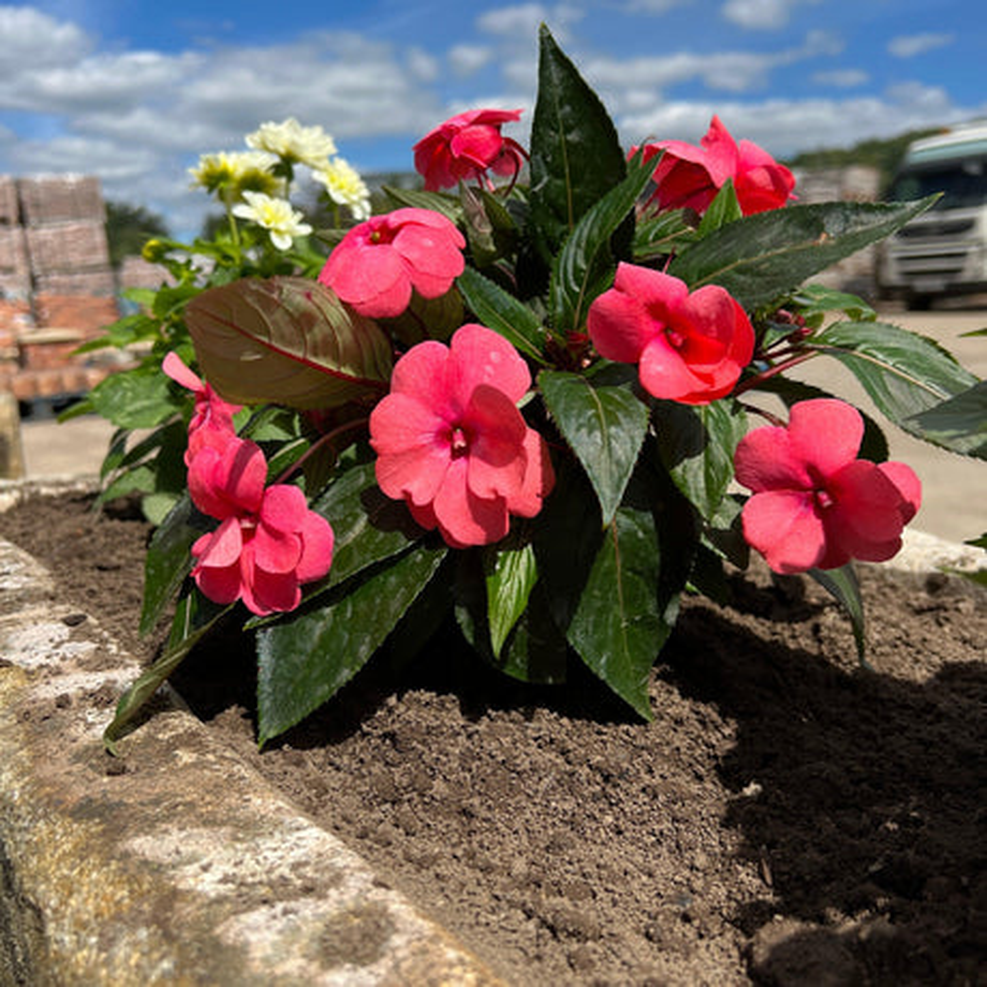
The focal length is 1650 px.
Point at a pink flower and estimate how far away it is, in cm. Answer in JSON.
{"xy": [462, 438], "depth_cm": 53.0}
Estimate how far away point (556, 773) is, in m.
0.57
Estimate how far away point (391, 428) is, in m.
0.53
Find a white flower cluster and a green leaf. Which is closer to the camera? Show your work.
White flower cluster: pixel (273, 179), depth ≈ 94.8 cm
Green leaf: pixel (786, 247), depth ≈ 53.7 cm
Comparison: 53.7 < 94.8
Answer: green leaf
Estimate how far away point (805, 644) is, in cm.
68.7
